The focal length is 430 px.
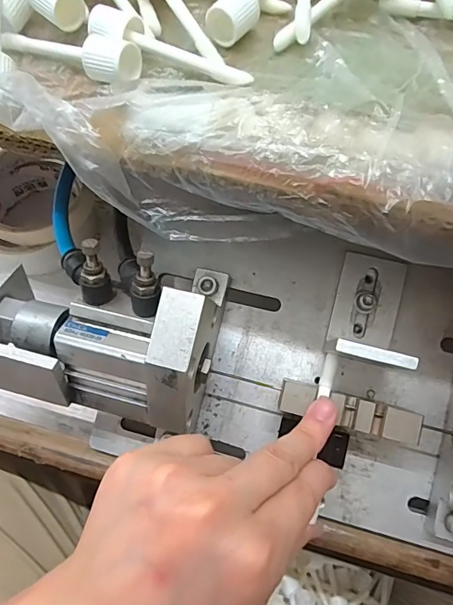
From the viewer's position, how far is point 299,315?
0.255 m

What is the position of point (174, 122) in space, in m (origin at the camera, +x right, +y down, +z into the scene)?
(-0.021, -0.073, 0.175)

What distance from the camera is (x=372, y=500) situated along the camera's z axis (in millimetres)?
239

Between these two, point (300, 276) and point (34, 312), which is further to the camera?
point (300, 276)

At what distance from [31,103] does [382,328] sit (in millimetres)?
200

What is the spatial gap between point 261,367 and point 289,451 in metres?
0.076

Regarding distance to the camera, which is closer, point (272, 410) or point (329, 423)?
point (329, 423)

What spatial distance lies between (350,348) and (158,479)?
9.8 cm

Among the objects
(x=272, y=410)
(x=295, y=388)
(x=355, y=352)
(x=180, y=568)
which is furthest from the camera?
(x=272, y=410)

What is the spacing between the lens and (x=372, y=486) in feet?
0.788

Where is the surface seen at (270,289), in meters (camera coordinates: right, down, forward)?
(0.027, -0.008, 0.259)

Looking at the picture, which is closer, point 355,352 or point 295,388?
point 355,352

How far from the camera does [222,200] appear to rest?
180mm

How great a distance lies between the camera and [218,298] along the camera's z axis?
249mm

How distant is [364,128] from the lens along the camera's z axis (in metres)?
0.162

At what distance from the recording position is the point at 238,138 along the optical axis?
0.542ft

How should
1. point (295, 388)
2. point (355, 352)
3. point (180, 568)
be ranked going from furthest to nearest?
point (295, 388) → point (355, 352) → point (180, 568)

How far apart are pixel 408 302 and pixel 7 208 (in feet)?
1.038

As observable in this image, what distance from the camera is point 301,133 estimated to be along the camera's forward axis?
160 millimetres

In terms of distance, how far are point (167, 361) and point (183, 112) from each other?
10.5 cm

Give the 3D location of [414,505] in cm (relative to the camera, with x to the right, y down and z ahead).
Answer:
(10.4, 11.2, 23.7)

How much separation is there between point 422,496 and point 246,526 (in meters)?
0.145

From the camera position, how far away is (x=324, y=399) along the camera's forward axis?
0.696 feet
